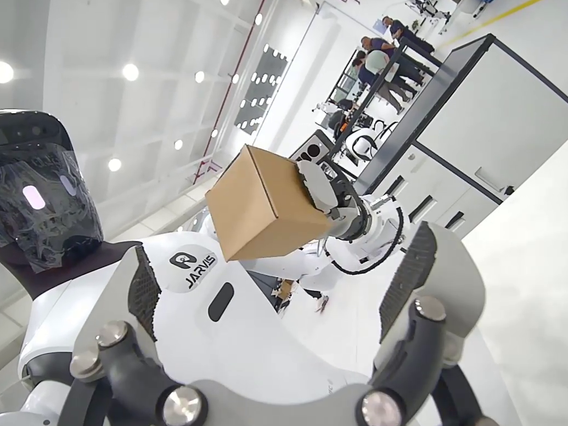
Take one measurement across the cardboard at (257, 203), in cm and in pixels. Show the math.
Real size: about 9.6 cm
Opposite edges: (214, 225), (302, 182)
Apparent size = sqrt((302 - 214)^2 + (225 - 182)^2) = 98 px
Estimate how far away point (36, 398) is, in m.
0.251
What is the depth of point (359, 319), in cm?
252.2
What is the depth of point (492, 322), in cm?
49.7
